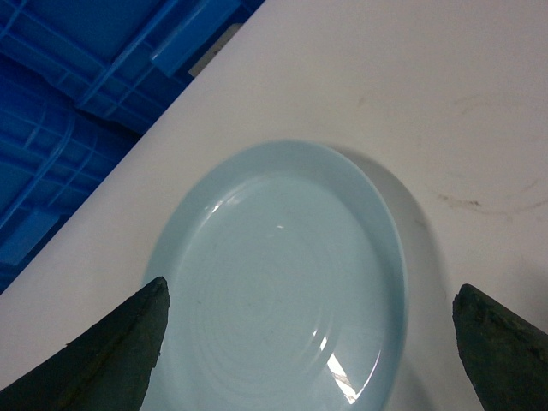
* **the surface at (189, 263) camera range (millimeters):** 243
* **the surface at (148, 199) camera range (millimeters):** 316
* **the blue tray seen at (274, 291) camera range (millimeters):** 191
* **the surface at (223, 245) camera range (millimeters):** 229
